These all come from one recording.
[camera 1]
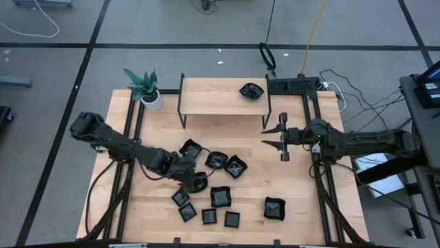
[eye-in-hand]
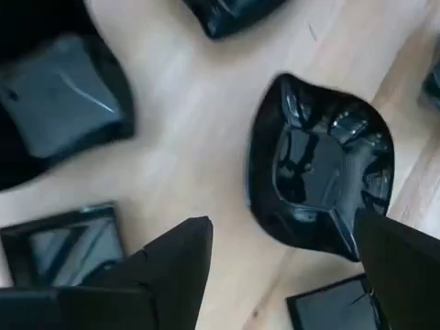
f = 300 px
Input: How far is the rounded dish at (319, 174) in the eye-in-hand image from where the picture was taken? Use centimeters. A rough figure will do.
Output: About 15 cm
